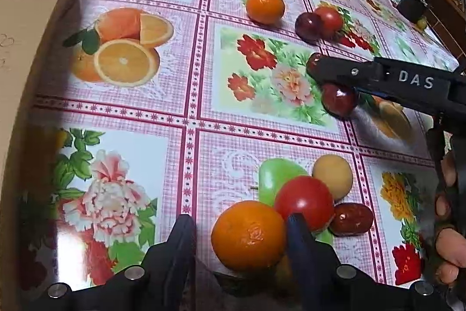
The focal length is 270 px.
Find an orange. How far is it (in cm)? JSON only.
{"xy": [248, 235], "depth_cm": 10.7}
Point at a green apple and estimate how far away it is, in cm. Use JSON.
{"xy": [275, 171], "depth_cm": 16.1}
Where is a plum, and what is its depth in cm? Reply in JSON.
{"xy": [340, 99], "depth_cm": 19.2}
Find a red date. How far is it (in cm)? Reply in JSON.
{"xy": [351, 219], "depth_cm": 14.3}
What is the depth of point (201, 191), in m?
0.140
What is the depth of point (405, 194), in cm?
18.9
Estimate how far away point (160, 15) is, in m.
0.197
